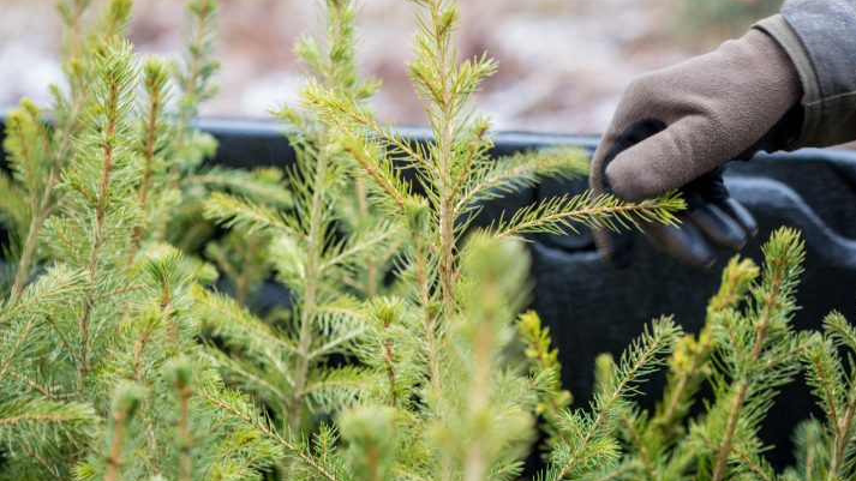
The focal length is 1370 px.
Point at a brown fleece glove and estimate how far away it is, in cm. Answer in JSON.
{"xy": [696, 142], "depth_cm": 86.7}
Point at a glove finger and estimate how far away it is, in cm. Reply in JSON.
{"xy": [659, 162], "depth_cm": 84.8}
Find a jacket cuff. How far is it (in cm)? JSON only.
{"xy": [837, 66], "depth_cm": 90.2}
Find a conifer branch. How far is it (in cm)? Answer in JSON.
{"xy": [600, 416], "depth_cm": 81.9}
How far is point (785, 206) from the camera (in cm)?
115.3
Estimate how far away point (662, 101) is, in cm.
89.2
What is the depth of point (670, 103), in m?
0.889
